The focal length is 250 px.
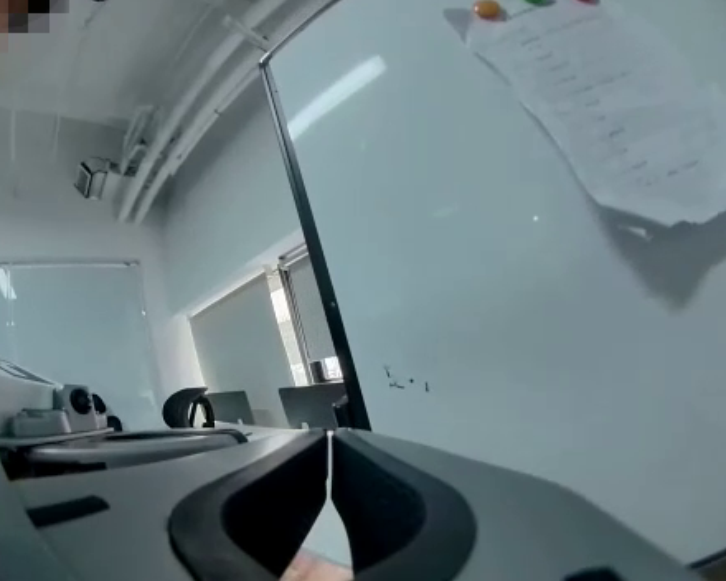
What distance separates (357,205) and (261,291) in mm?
1509

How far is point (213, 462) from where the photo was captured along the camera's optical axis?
5.6 cm

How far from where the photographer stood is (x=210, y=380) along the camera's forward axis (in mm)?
1926

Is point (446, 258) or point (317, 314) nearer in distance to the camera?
point (446, 258)

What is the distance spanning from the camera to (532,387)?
0.628 ft

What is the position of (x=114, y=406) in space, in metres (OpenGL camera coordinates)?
(-2.014, -0.940, -1.312)

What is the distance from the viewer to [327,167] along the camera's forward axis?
281mm

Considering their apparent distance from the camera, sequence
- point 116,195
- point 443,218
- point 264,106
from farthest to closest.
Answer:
point 116,195, point 264,106, point 443,218

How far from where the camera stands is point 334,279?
0.922ft

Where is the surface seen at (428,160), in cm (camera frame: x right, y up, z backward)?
(6.5, 12.5, -22.9)

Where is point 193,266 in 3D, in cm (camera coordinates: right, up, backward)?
(-139.8, 22.2, -178.8)

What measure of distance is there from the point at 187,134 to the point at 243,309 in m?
1.346

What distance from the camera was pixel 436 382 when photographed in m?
0.230

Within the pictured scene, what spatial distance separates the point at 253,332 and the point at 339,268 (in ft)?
5.245

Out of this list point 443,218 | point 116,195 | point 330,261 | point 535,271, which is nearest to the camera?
point 535,271

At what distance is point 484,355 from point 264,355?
1653 millimetres

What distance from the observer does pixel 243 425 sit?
1.396 m

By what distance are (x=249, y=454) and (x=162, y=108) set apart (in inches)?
90.86

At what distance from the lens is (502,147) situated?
0.647 ft

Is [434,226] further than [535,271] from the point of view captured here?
Yes

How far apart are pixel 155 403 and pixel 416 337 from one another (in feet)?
8.159

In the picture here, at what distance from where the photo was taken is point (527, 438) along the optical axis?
19.0cm
